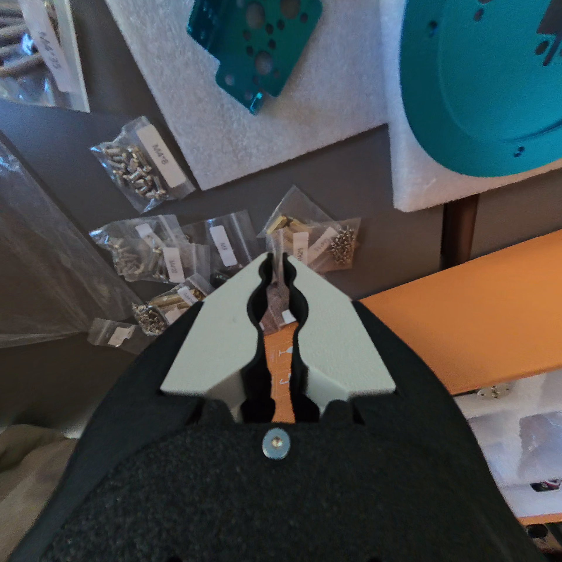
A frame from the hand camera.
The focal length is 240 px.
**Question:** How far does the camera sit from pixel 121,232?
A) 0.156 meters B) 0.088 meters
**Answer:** A

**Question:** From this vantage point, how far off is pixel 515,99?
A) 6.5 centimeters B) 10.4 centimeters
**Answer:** B

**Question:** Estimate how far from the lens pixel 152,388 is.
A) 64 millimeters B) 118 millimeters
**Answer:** A

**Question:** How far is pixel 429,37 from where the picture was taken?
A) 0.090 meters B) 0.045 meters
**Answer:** A

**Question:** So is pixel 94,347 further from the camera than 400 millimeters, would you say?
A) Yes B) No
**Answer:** B

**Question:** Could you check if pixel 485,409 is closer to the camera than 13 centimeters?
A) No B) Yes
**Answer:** A

